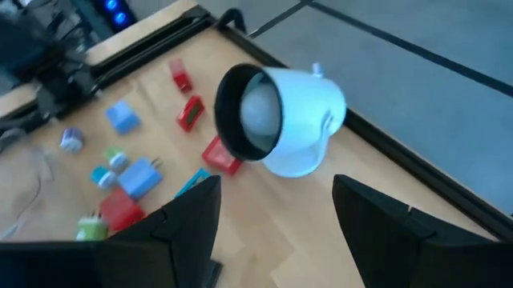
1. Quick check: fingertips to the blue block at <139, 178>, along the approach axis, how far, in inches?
Around 10.8 inches forward.
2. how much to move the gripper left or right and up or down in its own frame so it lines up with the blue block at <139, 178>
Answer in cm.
The gripper should go 19.6 centimeters to the left and 14.4 centimeters down.
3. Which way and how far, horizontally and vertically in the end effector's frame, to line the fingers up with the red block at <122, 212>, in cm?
Aligning the claw with the red block at <122, 212> in the gripper frame takes 21.1 centimeters to the left and 17.8 centimeters down.
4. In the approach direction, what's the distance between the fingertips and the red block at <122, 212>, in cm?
23.1 centimeters more.
